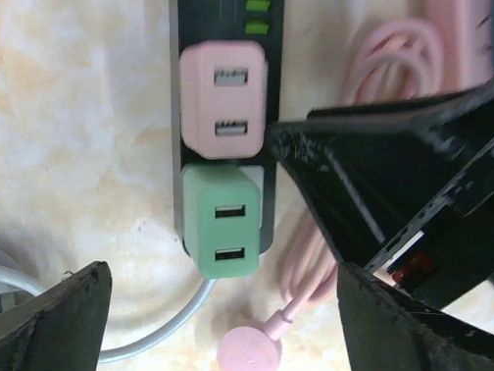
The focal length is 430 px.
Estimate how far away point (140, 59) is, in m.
0.211
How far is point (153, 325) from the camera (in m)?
0.259
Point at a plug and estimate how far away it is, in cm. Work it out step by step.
Location: (223, 69)
Opposite edges: (222, 41), (225, 158)
Span in pixels = sqrt((225 - 222)^2 + (158 - 41)^2) = 117 px
Actual span ≈ 4.0 cm
Distance from the camera = focal length * actual span / span in pixels = 430 * 4.0 / 117 = 14.7 cm
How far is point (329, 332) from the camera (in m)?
0.289
